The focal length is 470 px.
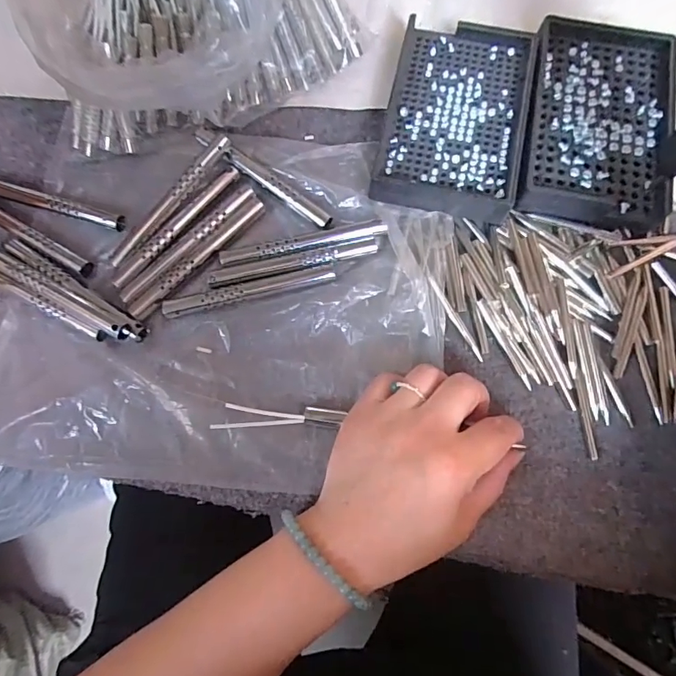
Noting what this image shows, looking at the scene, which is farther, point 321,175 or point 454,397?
point 321,175

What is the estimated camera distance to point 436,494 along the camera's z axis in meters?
0.220

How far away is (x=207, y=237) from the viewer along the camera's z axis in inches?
11.93

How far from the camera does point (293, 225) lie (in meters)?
0.313

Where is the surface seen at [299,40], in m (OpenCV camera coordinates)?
(-0.026, -0.201, 0.315)

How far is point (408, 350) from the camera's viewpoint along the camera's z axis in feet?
0.956

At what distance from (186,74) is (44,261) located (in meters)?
0.148

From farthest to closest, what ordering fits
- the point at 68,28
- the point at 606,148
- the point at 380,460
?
the point at 606,148, the point at 68,28, the point at 380,460

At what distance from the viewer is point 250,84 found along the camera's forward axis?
324 mm

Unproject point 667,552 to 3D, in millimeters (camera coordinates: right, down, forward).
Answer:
(185, 121, 262)

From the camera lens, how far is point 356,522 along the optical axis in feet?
0.755

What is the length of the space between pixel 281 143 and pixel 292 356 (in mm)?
152

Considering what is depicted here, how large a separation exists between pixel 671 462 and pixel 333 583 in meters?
0.211

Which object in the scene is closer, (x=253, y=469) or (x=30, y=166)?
(x=253, y=469)

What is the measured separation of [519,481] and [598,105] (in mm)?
250

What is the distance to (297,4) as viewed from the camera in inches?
12.01

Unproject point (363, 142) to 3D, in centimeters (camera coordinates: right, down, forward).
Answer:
(1.8, -13.6, 32.4)

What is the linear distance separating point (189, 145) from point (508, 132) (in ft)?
0.708

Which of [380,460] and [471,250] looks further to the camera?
[471,250]

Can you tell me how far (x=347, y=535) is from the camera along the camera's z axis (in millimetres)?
229

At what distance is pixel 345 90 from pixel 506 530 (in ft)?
1.018

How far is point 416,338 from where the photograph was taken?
0.292 metres

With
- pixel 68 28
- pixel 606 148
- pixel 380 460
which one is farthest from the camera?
pixel 606 148
